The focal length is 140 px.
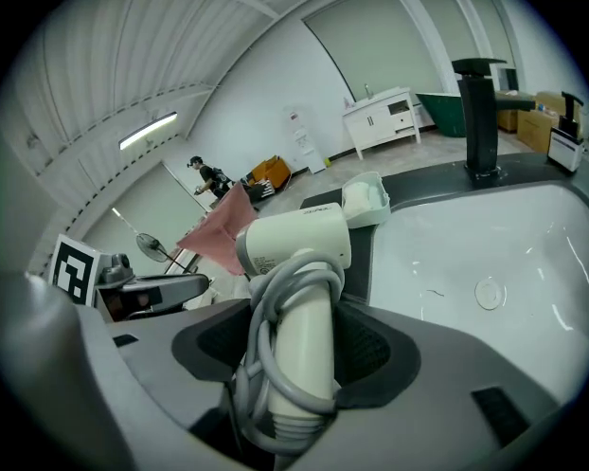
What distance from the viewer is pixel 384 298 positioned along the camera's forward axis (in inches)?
5.72

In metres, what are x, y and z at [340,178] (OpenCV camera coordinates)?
(0.681, -0.839, 1.982)

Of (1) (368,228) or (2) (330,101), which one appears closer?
(1) (368,228)

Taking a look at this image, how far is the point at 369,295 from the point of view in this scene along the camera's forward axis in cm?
15.2

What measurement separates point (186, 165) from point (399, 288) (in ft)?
16.372

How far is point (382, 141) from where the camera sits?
66.78 inches

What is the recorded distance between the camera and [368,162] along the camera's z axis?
1.854 m

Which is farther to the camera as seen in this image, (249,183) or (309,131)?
(249,183)

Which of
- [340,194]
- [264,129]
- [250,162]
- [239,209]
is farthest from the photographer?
[250,162]

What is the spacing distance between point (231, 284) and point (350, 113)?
110.96 inches

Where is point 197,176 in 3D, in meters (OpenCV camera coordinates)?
(-2.873, -1.724, 3.579)

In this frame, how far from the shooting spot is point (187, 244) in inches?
32.69

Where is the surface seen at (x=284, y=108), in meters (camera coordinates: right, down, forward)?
(-0.184, -2.376, 2.146)

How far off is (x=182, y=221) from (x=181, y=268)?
1361 millimetres

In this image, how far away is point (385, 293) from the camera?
5.84 inches

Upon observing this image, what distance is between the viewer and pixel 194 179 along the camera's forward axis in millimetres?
3531

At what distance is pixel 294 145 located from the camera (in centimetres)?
267.8

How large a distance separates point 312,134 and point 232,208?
2407 millimetres

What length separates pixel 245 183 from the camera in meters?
3.748

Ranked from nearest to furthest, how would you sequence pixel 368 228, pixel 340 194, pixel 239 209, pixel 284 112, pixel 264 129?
pixel 368 228 → pixel 340 194 → pixel 239 209 → pixel 284 112 → pixel 264 129

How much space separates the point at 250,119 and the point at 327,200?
3357 millimetres

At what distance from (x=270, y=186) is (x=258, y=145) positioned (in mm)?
1098

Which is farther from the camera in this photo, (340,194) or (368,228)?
(340,194)
